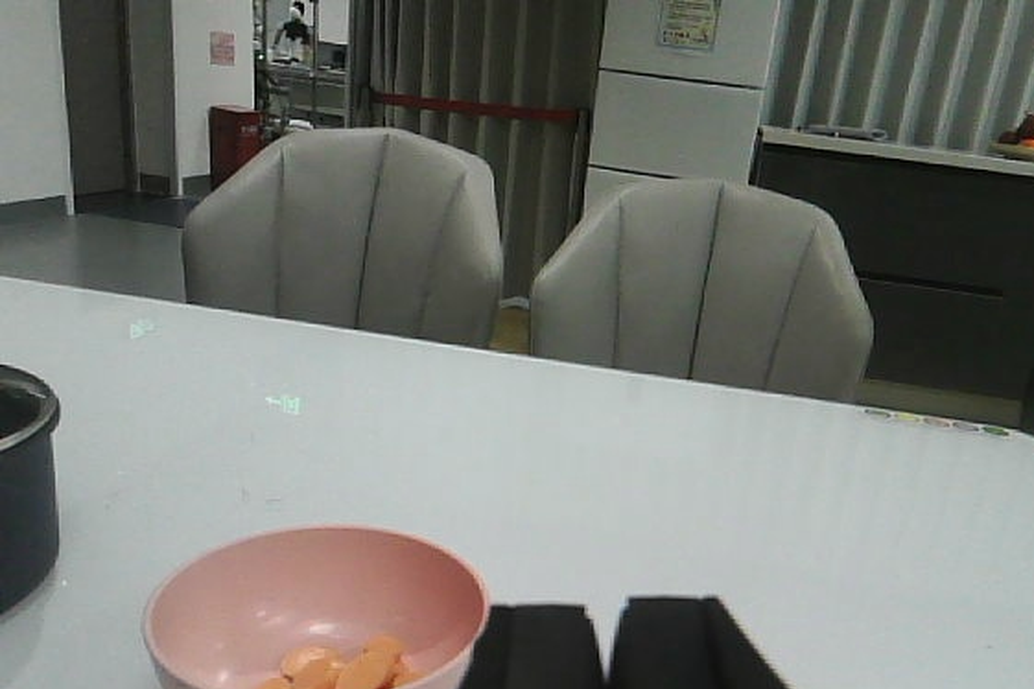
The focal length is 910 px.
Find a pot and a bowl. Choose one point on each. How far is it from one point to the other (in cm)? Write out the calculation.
Pot: pixel (30, 409), depth ≈ 47.2 cm
Bowl: pixel (260, 597), depth ≈ 41.1 cm
Offset across the image ≈ 16.4 cm
Depth offset = 47.2 - 41.1 = 6.1 cm
Total distance = √(offset across the image² + depth offset²) = √(16.4² + 6.1²) = 17.5 cm
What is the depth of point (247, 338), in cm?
87.8
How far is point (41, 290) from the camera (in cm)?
95.3
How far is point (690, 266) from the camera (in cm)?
132.8
